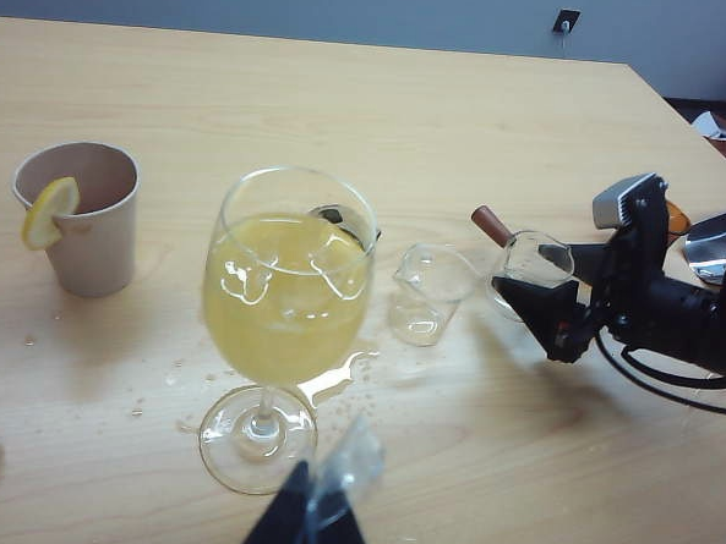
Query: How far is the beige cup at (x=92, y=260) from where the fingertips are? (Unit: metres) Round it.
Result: approx. 0.34 m
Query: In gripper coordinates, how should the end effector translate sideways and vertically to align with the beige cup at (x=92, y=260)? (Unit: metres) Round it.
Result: left 0.18 m, down 0.10 m
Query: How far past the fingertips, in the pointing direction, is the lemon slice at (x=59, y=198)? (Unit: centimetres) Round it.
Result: approx. 24 cm
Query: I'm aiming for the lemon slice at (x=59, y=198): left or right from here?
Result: left
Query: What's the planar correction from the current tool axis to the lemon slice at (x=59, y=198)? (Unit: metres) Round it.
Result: left 0.18 m, down 0.05 m
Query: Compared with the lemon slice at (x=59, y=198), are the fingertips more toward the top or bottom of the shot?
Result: bottom
